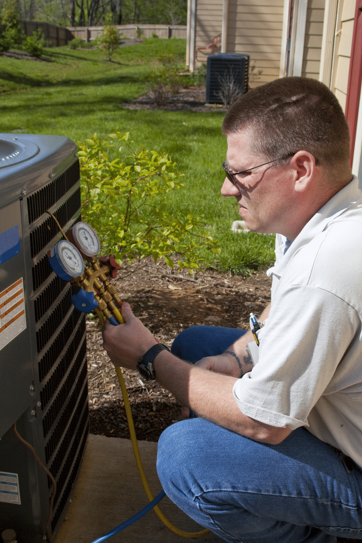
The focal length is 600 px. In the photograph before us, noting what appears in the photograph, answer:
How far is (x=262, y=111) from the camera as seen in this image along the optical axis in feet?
4.75

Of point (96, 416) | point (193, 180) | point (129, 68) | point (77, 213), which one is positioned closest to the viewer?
point (77, 213)

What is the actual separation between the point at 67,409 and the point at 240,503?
696 mm

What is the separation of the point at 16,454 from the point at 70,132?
6.78 m

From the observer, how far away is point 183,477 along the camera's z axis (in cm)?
145

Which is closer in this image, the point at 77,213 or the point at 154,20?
the point at 77,213

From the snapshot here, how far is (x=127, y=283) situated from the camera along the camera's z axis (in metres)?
3.67

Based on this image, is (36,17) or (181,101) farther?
(36,17)

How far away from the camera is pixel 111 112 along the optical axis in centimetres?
963

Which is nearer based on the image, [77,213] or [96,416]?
[77,213]

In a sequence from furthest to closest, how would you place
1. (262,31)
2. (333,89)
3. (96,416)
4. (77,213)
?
(262,31), (333,89), (96,416), (77,213)

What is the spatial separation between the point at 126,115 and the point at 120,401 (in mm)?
7442

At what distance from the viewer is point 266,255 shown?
4.00 meters

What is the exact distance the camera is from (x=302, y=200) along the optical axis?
56.8 inches

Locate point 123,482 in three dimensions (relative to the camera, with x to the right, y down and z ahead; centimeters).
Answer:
(-20, 73, 207)

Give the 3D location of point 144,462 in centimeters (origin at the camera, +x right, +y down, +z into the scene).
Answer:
(-14, 70, 219)

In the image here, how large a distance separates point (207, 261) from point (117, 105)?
7344 mm

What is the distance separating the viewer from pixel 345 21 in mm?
4262

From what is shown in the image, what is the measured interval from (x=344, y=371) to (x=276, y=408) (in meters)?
0.17

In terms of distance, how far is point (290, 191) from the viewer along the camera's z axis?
4.74 ft

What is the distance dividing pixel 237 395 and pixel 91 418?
51.5 inches

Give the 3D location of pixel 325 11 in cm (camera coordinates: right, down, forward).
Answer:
(124, -223, 508)

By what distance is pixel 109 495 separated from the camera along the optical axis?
1998 mm
